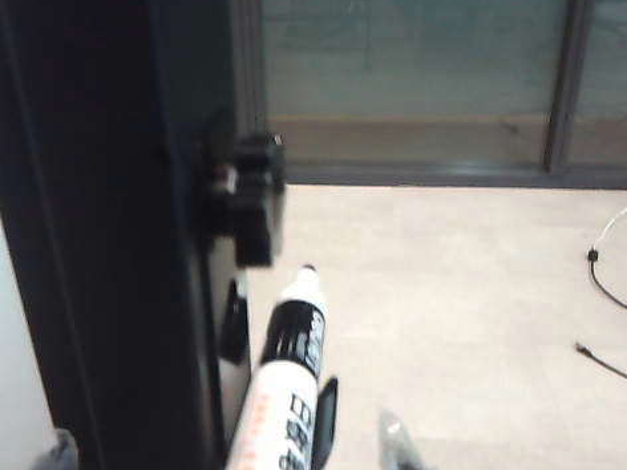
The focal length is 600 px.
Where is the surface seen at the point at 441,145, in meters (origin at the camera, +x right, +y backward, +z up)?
(0.436, -2.075, 0.306)

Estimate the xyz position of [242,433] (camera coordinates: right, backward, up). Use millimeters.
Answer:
(-13, -114, -37)

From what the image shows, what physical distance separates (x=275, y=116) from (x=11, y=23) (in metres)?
2.019

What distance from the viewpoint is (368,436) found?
118.3cm

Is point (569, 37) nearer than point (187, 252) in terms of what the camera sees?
No

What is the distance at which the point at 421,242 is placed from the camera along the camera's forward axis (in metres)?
1.820

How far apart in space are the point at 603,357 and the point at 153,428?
146.7 cm

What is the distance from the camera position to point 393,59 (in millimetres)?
1937

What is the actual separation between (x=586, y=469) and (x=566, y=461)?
0.034 metres

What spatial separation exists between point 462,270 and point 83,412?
164.8 cm

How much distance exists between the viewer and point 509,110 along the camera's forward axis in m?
2.005

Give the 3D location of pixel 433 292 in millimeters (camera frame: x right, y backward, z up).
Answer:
(312, -1594, -150)

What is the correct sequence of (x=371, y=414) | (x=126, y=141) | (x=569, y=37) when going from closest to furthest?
(x=126, y=141) < (x=371, y=414) < (x=569, y=37)

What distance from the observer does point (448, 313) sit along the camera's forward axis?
1.521m

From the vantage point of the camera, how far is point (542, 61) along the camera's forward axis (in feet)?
6.309

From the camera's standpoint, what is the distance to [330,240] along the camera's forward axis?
1.827 m

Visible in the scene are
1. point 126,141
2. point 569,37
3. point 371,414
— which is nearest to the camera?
point 126,141

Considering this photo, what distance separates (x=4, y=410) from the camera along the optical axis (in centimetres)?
59.1

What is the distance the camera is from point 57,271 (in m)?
0.091

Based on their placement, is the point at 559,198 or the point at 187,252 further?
the point at 559,198

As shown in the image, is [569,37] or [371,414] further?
[569,37]

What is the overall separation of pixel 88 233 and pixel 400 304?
1499mm

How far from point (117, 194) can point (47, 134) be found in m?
0.012
